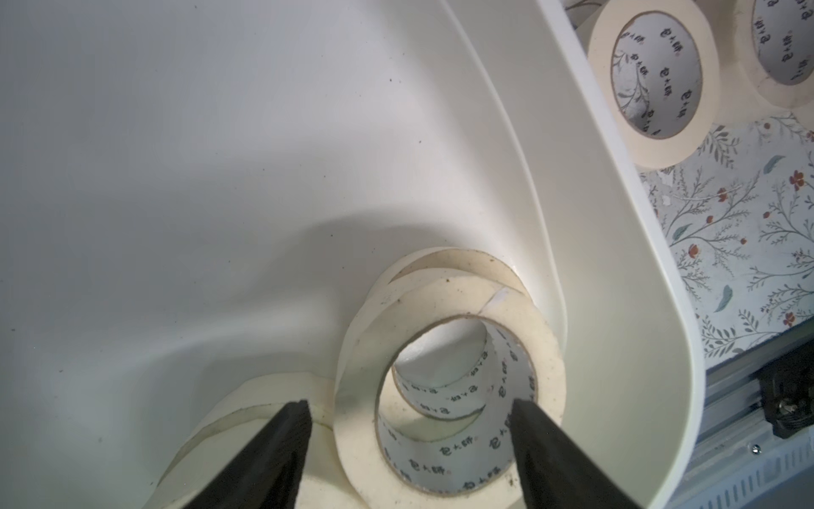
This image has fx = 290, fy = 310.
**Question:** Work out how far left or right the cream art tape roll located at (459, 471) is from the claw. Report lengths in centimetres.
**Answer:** 2.7 right

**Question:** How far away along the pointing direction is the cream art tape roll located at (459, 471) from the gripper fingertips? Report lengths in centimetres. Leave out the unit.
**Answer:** 2.1

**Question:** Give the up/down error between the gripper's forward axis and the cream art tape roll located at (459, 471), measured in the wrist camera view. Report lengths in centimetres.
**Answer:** 7.1 down

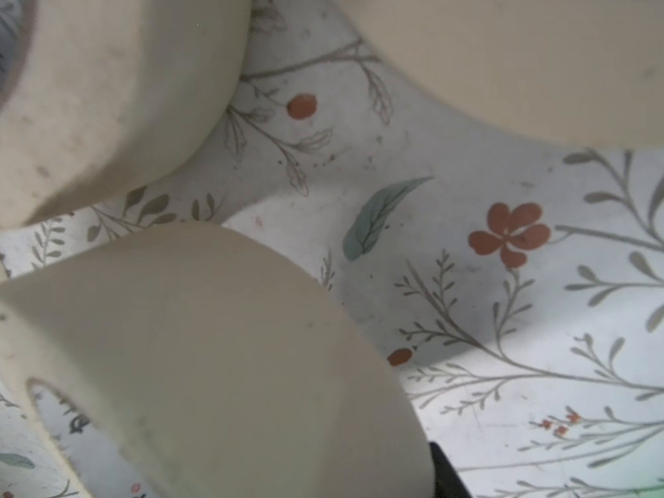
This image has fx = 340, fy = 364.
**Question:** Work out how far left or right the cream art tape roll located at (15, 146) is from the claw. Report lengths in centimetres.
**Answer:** 6.9 left

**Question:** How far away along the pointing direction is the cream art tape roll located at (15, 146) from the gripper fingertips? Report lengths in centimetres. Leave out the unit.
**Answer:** 0.7

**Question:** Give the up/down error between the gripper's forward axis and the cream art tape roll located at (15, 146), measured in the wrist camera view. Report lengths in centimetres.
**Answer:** 7.8 up

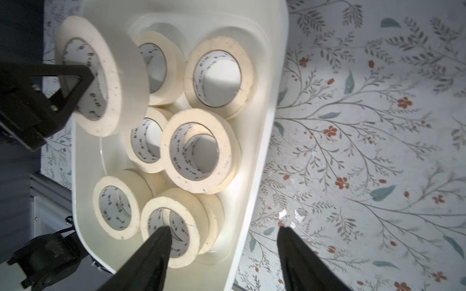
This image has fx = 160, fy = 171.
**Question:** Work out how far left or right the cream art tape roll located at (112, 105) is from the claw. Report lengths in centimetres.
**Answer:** 12.9 left

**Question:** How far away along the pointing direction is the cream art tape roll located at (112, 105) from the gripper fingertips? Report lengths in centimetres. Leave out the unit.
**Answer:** 11.7

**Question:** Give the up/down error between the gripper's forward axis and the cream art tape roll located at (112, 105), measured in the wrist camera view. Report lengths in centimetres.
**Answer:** 4.1 up

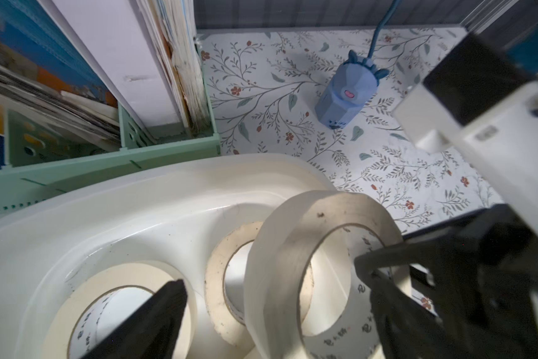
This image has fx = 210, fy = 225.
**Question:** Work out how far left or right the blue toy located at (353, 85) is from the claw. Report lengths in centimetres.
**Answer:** 9.9 right

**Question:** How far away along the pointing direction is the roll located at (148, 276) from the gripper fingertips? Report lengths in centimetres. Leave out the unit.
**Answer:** 7.7

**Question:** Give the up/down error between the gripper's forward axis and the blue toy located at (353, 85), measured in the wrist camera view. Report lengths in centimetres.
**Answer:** 5.9 up

